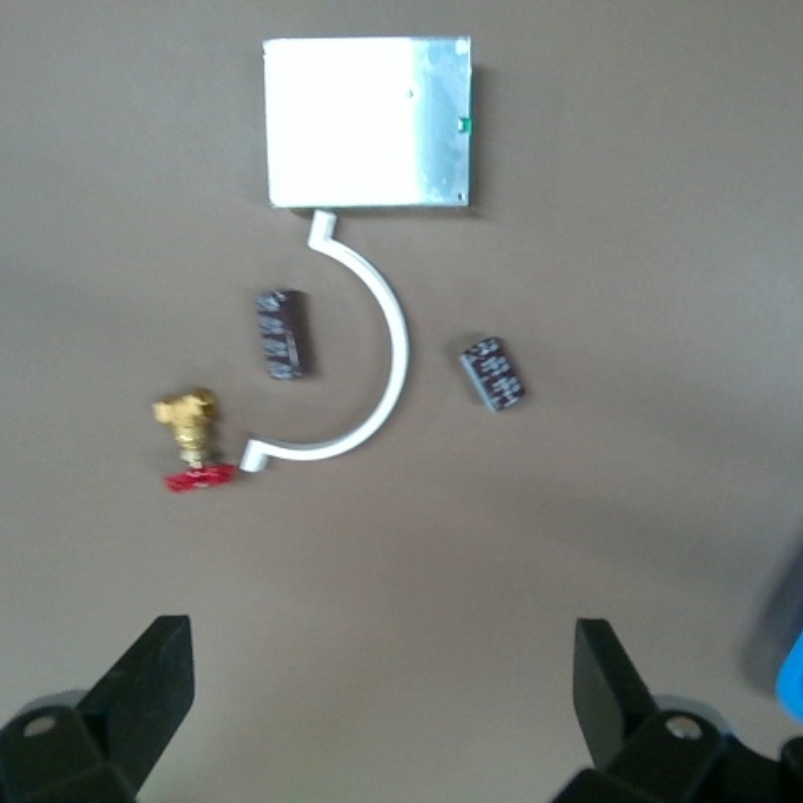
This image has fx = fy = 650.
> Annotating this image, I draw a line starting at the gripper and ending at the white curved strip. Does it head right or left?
left
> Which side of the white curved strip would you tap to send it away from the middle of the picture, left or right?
right
